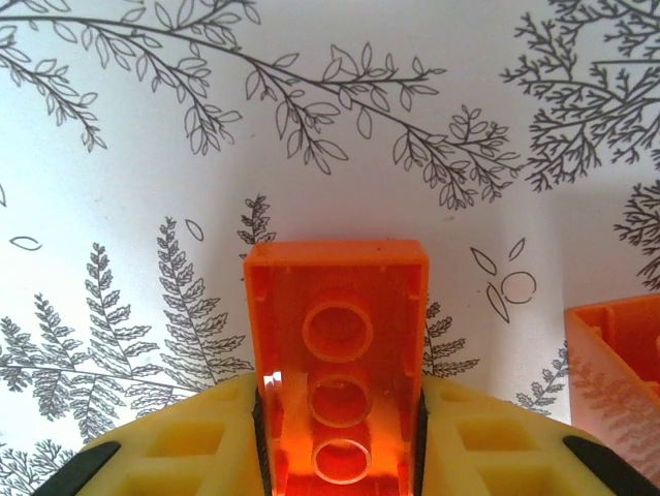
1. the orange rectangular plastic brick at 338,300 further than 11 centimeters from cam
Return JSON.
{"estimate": false}
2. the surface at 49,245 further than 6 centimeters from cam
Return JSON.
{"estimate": true}
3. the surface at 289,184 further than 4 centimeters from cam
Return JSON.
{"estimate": true}
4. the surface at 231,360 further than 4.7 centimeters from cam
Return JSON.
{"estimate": true}
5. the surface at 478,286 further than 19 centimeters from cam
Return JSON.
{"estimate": false}
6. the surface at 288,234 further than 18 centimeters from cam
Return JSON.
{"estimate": false}
